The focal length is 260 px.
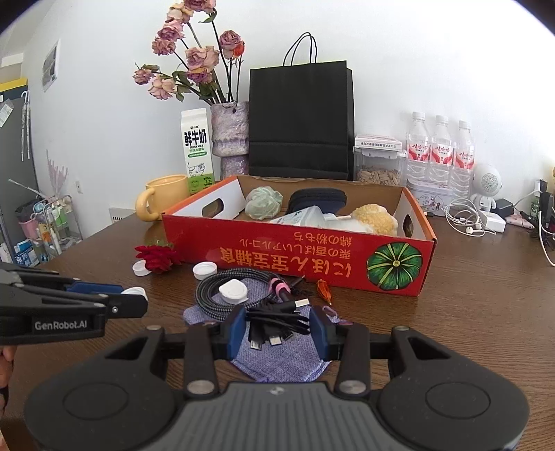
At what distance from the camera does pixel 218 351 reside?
0.285 ft

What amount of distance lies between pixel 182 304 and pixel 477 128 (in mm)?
737

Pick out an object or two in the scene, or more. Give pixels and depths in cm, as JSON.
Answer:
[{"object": "blue-grey cloth", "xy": [278, 364], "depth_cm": 18.7}]

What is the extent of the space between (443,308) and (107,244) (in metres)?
0.537

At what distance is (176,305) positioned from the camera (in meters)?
0.261

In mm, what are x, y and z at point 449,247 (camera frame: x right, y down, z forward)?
(280, -4, 356)

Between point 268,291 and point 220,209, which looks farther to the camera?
point 220,209

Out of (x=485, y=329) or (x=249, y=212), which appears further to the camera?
(x=249, y=212)

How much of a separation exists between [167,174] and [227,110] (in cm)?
45.1

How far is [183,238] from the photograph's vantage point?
319 mm

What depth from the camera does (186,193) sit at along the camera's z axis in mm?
509

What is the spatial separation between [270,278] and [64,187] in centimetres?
193.7

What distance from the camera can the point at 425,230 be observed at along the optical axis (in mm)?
256

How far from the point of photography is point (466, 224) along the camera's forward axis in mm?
432

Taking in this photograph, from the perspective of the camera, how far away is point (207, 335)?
0.276 feet

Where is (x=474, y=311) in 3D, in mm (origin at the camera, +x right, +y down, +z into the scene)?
(221, 69, 223)

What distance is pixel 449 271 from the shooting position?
29.8 centimetres

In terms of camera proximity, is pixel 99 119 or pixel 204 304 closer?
pixel 204 304
